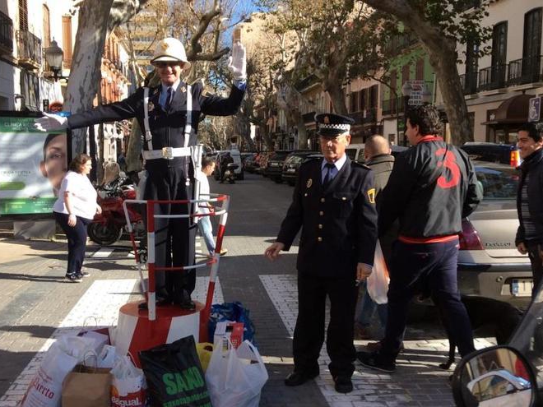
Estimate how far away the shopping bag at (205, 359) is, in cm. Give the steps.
Edge pixels: (202, 342), (205, 372)
Actual size ≈ 18.9 cm
Size in pixels = √((205 - 202)² + (372 - 342)²) = 30 px
Focal length ≈ 600 px
Distance from the camera = focal length · actual size / size in pixels = 600 · 18.9 / 30 = 378.0 cm
